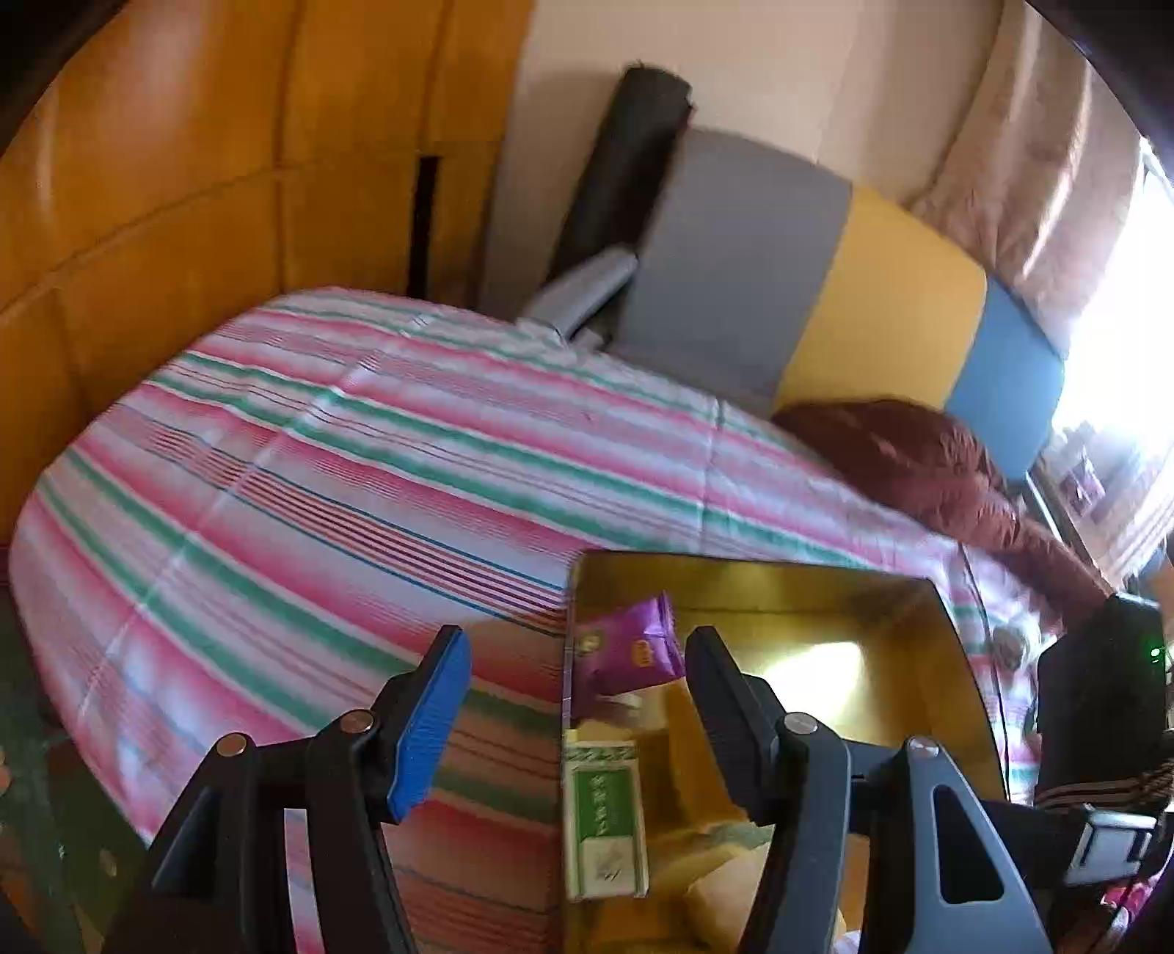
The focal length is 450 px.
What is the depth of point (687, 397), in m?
0.44
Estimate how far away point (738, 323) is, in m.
0.84
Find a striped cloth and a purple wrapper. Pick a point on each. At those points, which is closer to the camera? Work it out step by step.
Striped cloth: pixel (348, 472), depth ≈ 29.1 cm
Purple wrapper: pixel (625, 650), depth ≈ 20.7 cm
Compare the depths: 20.7 < 29.1
Closer: purple wrapper
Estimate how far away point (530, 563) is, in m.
0.28
